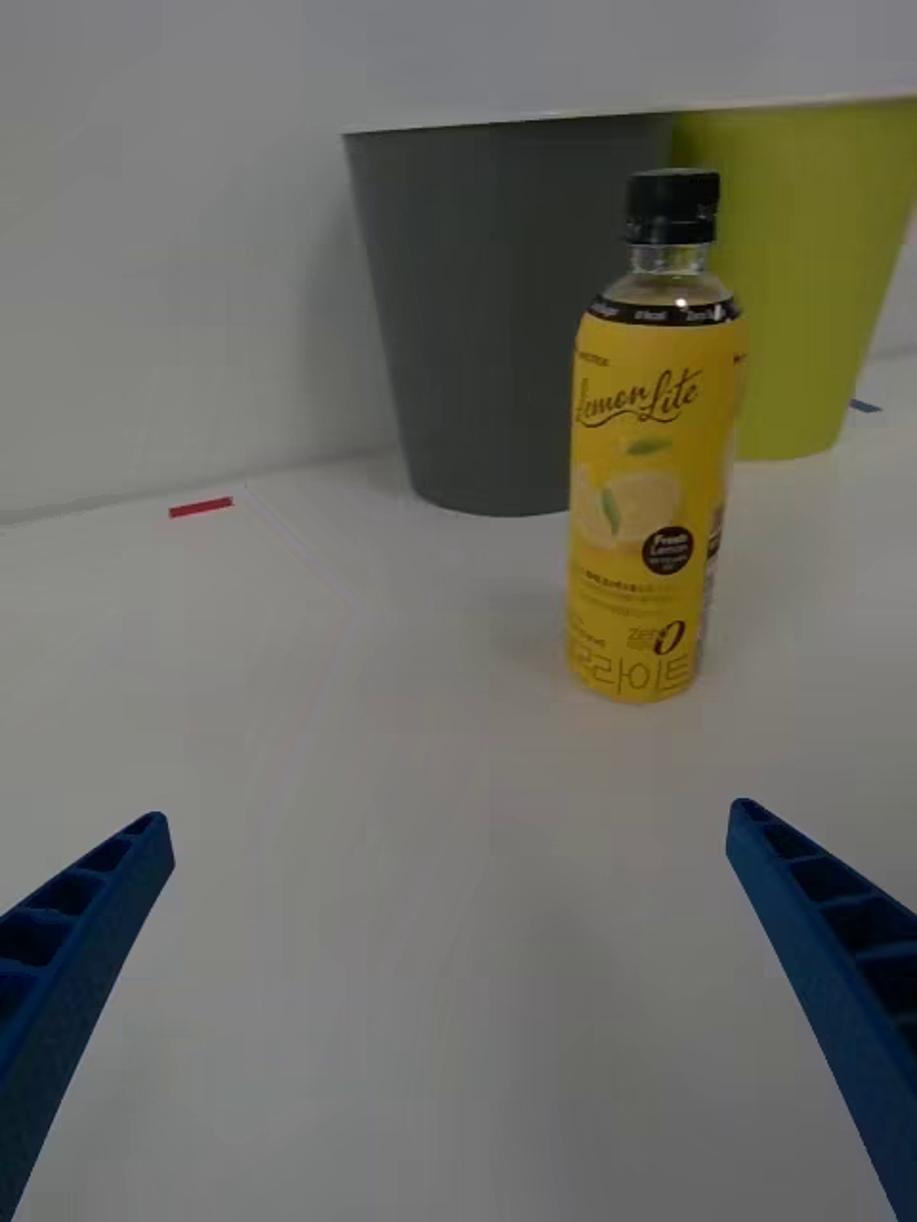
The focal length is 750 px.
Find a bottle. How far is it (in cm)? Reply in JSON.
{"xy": [650, 516], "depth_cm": 28.8}
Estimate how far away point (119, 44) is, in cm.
44.6
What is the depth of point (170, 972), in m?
0.237
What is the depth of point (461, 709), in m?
0.343
